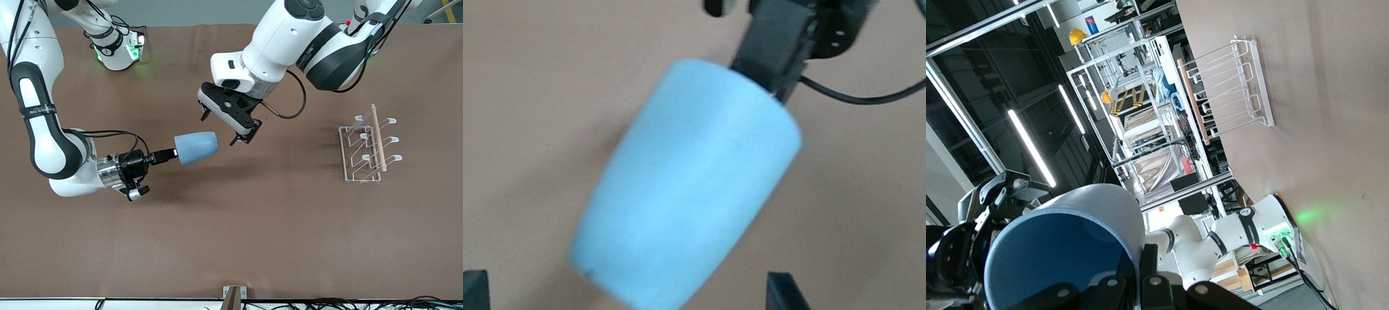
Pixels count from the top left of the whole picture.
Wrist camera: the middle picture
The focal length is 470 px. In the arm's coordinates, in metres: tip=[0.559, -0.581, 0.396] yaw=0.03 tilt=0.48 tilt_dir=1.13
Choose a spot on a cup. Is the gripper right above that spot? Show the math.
Cup: pixel (685, 188)
Spot straight below the gripper: (616, 298)
Gap right in the image ≈ 0.028 m
Gap up in the image ≈ 0.044 m
Image right, in the arm's axes = (cos(yaw), sin(yaw)) = (cos(0.03), sin(0.03)) = (1.000, 0.030)
Image up, in the arm's axes = (-sin(yaw), cos(yaw)) = (-0.030, 1.000)
Move = gap right × image right + gap up × image up = 0.028 × (1.000, 0.030) + 0.044 × (-0.030, 1.000) = (0.027, 0.045) m
Target = tip + move = (0.559, -0.581) + (0.027, 0.045) = (0.586, -0.536) m
Length of the move = √(0.027² + 0.045²) = 0.052 m
Lined up (within 0.02 m)? 0.052 ≥ 0.02, so no
